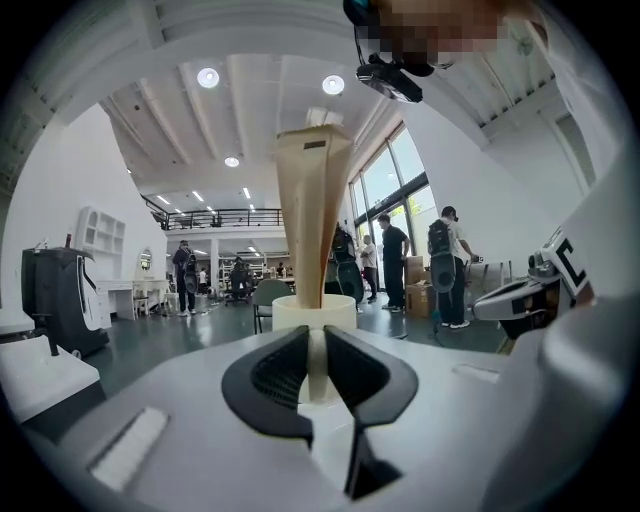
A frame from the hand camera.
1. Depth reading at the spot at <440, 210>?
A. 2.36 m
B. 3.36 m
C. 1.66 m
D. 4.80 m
A
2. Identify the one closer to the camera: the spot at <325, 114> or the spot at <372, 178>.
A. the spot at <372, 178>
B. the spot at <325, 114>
B
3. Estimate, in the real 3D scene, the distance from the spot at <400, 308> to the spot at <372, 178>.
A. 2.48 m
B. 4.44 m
B
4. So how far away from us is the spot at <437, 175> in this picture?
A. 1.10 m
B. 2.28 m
B
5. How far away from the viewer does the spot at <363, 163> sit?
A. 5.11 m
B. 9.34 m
A
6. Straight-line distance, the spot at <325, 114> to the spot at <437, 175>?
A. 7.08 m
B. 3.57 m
B
